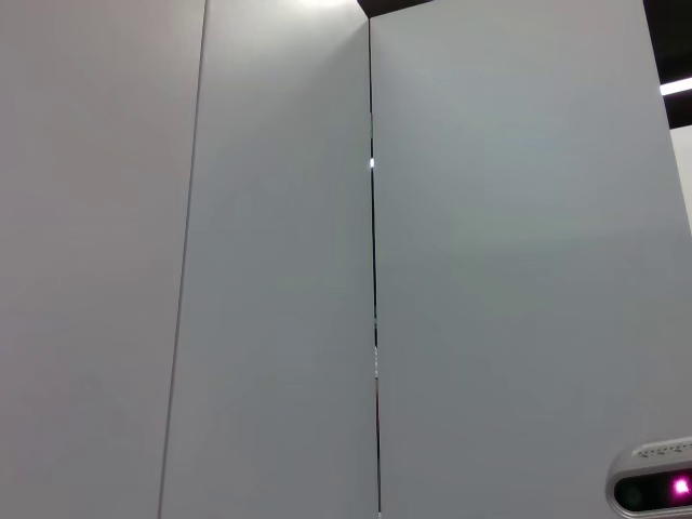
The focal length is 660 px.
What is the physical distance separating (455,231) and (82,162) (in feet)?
1.868

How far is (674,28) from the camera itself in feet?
7.463

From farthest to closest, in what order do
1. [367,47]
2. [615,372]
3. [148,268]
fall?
[367,47] > [615,372] > [148,268]

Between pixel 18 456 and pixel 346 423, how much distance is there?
0.470 metres

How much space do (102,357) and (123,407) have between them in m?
0.040

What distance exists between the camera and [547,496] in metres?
0.769

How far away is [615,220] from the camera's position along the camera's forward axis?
2.691ft

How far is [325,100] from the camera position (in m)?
0.869

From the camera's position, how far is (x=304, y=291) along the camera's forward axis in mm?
738

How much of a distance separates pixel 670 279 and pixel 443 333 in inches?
10.92

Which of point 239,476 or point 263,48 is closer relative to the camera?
point 239,476

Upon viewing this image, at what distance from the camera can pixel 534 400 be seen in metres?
0.803

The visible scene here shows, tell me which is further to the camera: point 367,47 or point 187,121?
point 367,47

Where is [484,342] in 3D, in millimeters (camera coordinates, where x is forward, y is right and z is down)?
(849, 188, 103)

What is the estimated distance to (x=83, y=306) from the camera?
0.436 metres

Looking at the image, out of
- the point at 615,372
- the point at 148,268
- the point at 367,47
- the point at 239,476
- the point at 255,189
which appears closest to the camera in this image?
the point at 148,268

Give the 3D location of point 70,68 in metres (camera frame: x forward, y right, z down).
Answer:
(0.448, -0.180, -0.131)

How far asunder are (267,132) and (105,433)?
1.224ft

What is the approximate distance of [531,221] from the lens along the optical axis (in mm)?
867

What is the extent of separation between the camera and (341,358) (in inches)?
31.72

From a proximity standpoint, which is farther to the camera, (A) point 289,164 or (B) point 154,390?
(A) point 289,164

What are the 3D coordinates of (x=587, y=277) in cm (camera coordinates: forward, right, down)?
(81.6, 30.6, 1.8)

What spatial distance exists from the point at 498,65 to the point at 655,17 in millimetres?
1682
